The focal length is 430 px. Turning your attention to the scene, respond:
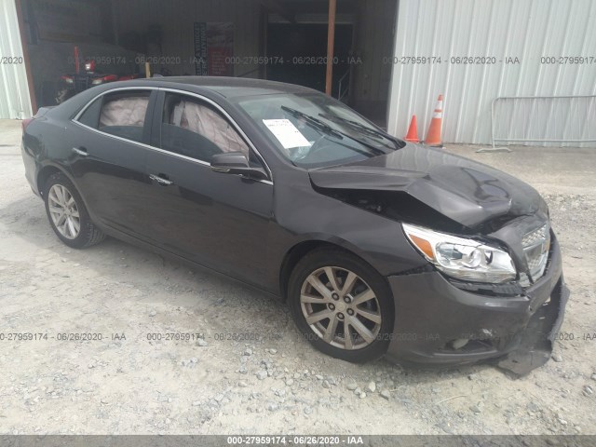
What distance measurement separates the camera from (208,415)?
228 centimetres

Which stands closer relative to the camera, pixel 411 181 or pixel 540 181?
pixel 411 181

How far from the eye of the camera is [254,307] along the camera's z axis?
3.25 metres

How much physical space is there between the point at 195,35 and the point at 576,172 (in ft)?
46.0

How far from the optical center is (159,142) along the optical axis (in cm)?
324

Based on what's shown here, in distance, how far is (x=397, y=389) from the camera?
2477mm

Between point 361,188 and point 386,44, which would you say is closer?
point 361,188

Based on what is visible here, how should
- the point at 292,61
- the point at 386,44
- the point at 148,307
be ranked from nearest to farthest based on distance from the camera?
the point at 148,307 → the point at 386,44 → the point at 292,61

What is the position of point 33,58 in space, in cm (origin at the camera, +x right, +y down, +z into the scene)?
(-769, -482, 1260)

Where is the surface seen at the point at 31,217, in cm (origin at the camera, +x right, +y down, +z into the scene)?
(-305, -7, 495)

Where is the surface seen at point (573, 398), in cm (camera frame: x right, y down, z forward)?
(152, 97, 240)

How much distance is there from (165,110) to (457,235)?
7.49ft

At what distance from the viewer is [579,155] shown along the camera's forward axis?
25.8ft

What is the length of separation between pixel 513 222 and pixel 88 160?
10.7 feet

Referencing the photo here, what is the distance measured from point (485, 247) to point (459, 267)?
19 cm

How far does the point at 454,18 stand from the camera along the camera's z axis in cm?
798

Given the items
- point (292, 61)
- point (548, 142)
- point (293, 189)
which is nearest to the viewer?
point (293, 189)

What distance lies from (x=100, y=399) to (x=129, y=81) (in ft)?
8.29

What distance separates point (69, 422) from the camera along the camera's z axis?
7.27 feet

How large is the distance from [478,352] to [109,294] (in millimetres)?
2681

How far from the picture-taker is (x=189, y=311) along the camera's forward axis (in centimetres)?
319

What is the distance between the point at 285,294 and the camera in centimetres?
285

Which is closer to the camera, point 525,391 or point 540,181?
point 525,391
